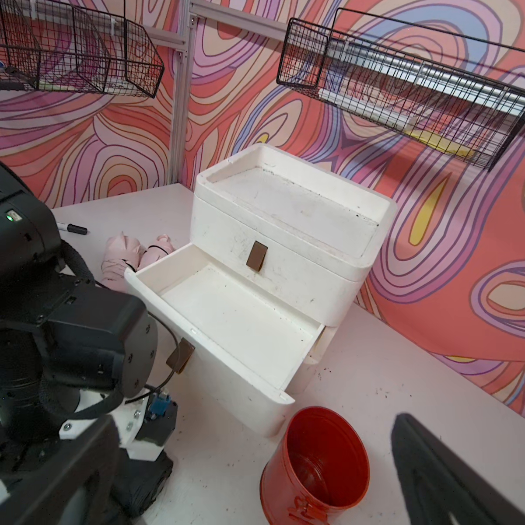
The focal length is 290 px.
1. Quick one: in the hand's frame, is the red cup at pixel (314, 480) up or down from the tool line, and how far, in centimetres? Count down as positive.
32.9
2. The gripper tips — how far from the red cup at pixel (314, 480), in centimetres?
37.6
